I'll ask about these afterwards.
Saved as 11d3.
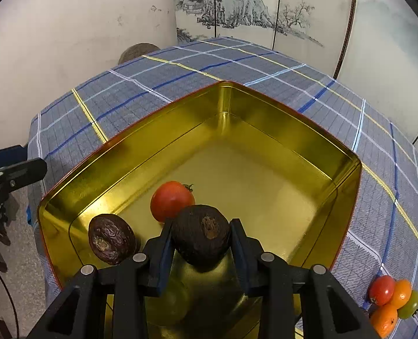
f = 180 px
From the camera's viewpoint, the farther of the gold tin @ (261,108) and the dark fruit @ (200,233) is the gold tin.
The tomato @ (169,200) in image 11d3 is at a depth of 5in.
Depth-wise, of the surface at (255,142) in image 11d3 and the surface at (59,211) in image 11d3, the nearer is the surface at (59,211) in image 11d3.
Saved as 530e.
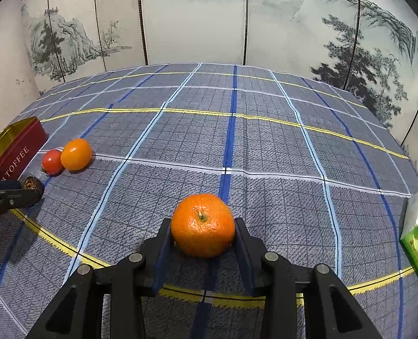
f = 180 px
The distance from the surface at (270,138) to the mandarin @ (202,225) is 6in.
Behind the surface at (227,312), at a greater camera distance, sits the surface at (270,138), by 5in.
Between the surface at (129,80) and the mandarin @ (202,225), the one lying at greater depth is the surface at (129,80).
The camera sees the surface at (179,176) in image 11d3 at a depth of 7in.
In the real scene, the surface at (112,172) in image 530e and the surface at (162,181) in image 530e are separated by 2in, point to point.
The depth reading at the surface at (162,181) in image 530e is 6in.
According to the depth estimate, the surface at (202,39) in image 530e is 26in from the camera.
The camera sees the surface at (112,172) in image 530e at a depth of 6in.
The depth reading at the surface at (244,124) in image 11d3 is 8in.
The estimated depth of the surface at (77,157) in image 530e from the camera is 6in.
